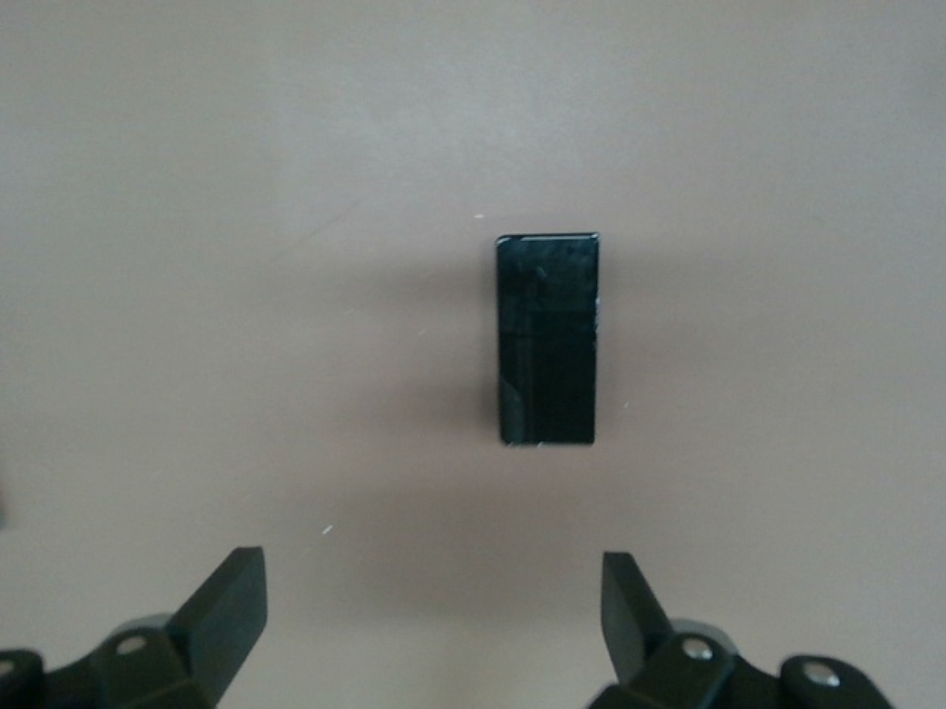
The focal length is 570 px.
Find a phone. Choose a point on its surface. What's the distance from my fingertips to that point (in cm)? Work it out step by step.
Where the fingertips would meet: at (439, 564), depth ≈ 16.4 cm
Phone: at (547, 337), depth ≈ 40.4 cm
Forward = object depth − fingertip depth = 40.4 − 16.4 = 24.0 cm
Right of the fingertips ≈ 6.1 cm
Down from the fingertips ≈ -7.3 cm
Distance = √(forward² + right² + down²) = √(24.0² + 6.1² + (-7.3)²) = 25.8 cm
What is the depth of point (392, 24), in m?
0.362
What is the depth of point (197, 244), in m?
0.401
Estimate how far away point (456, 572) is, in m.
0.473
